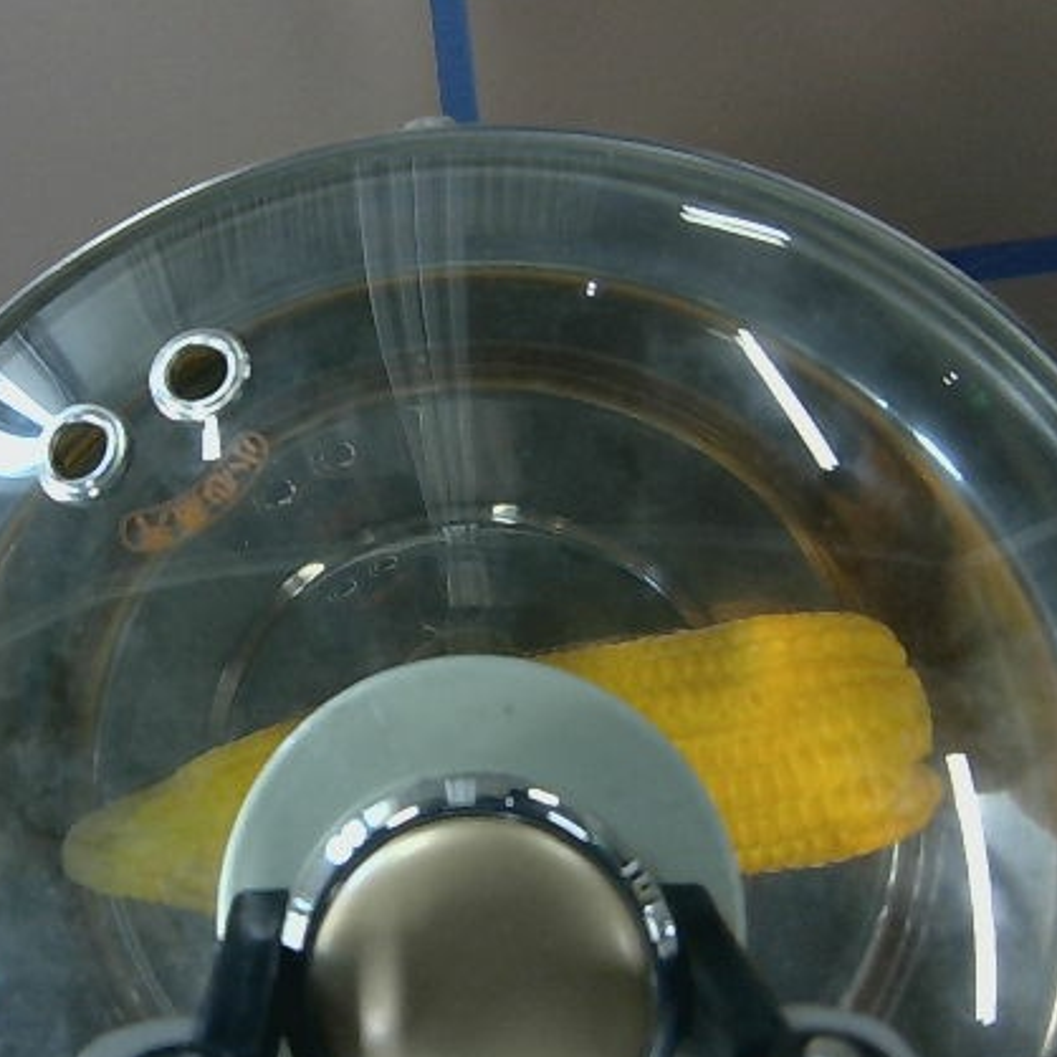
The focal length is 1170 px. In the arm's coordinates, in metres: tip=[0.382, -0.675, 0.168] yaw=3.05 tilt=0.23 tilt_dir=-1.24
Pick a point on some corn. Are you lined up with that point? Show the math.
Corn: at (797, 716)
Spot straight below the gripper: (468, 952)
Error right in the image ~ 0.059 m
Error up in the image ~ 0.028 m
Image right, in the arm's axes = (cos(yaw), sin(yaw)) = (cos(3.05), sin(3.05)) = (-0.996, 0.091)
Image up, in the arm's axes = (-sin(yaw), cos(yaw)) = (-0.091, -0.996)
Move = error right * image right + error up * image up = 0.059 * (-0.996, 0.091) + 0.028 * (-0.091, -0.996) = (-0.061, -0.023) m
New position = tip + move = (0.382, -0.675) + (-0.061, -0.023) = (0.321, -0.698) m
Distance to move = sqrt((-0.061)**2 + (-0.023)**2) = 0.065 m
Lined up (within 0.02 m)? 0.065 >= 0.02, so no
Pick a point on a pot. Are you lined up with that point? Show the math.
Pot: at (383, 405)
Spot straight below the gripper: (468, 952)
Error right in the image ~ -0.016 m
Error up in the image ~ 0.088 m
Image right, in the arm's axes = (cos(yaw), sin(yaw)) = (cos(3.05), sin(3.05)) = (-0.996, 0.091)
Image up, in the arm's axes = (-sin(yaw), cos(yaw)) = (-0.091, -0.996)
Move = error right * image right + error up * image up = -0.016 * (-0.996, 0.091) + 0.088 * (-0.091, -0.996) = (0.008, -0.089) m
New position = tip + move = (0.382, -0.675) + (0.008, -0.089) = (0.390, -0.764) m
Distance to move = sqrt(0.008**2 + (-0.089)**2) = 0.089 m
Lined up (within 0.02 m)? 0.089 >= 0.02, so no
